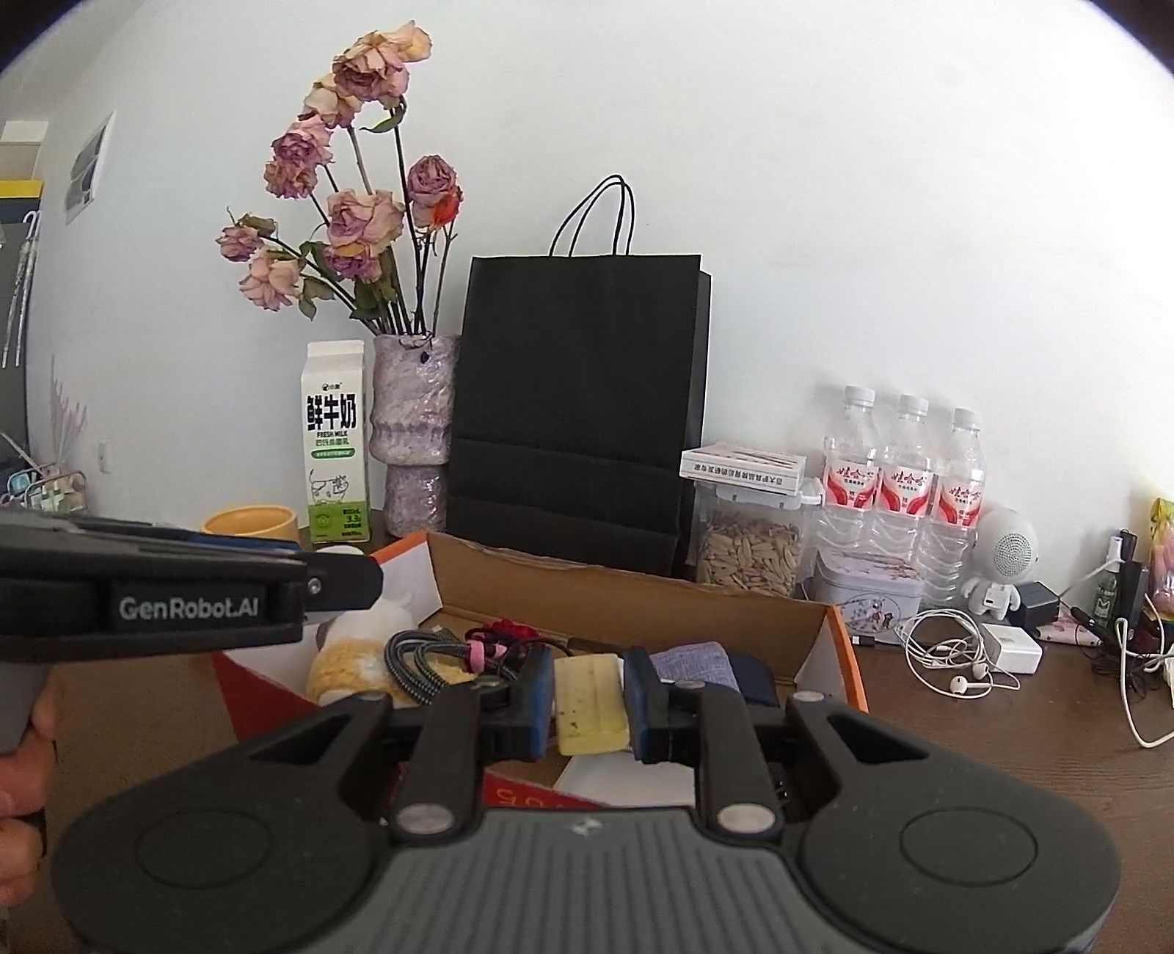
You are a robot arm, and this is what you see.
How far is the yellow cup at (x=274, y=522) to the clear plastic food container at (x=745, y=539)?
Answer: Around 44.4 cm, point to point.
